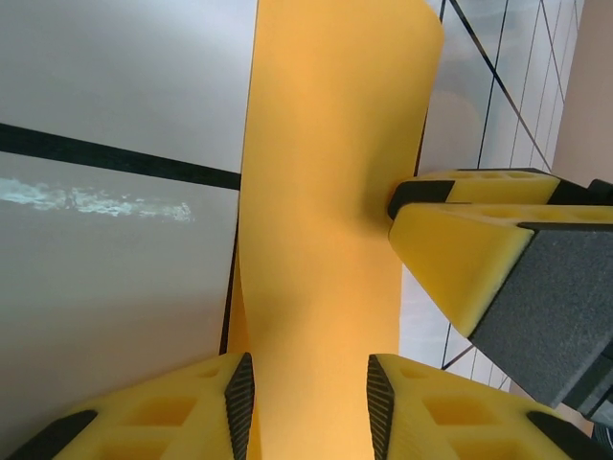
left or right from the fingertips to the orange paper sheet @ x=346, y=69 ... right
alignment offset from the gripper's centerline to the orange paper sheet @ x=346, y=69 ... right by 1.1 cm; up by 6.5 cm
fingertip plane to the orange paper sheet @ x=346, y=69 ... 5.9 cm
